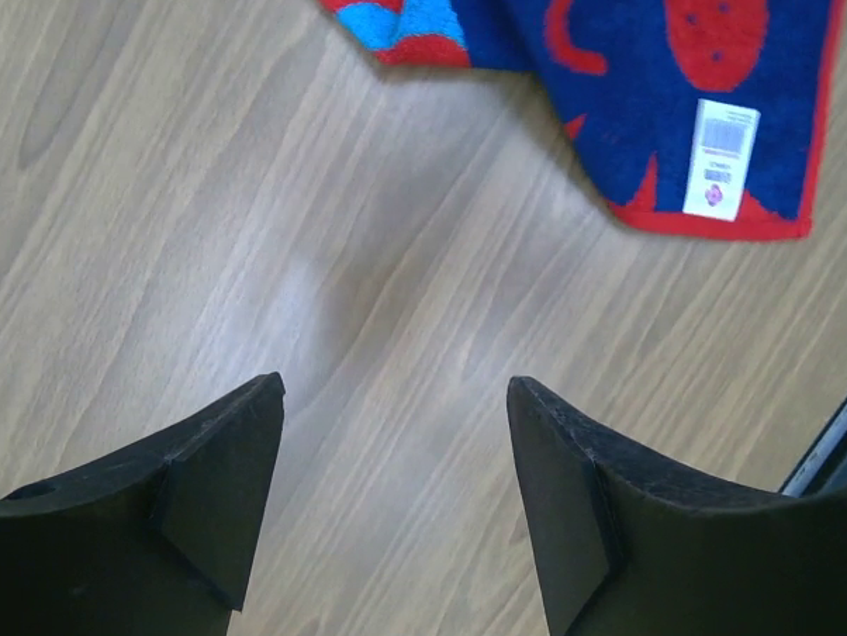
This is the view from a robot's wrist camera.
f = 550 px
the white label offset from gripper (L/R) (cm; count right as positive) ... 14.7
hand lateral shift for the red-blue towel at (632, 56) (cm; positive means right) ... 10.0
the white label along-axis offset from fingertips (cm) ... 14.3
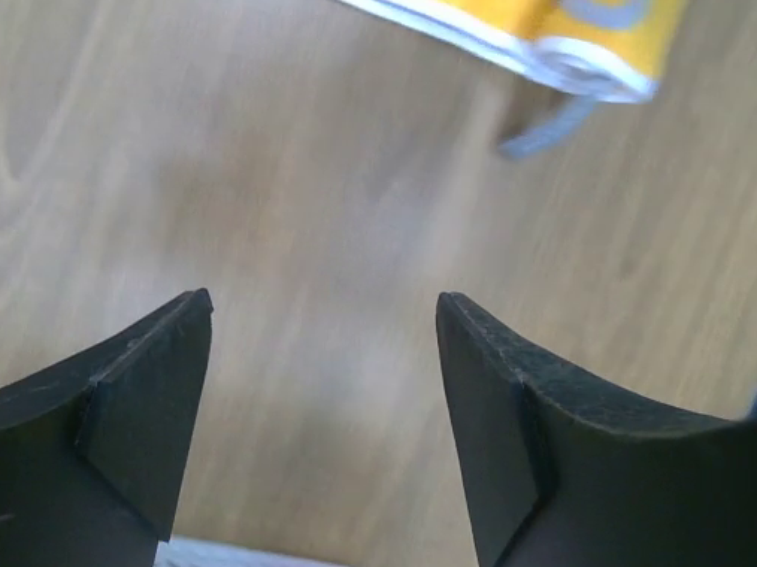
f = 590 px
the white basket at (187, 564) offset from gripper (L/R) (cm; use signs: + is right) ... -6.8
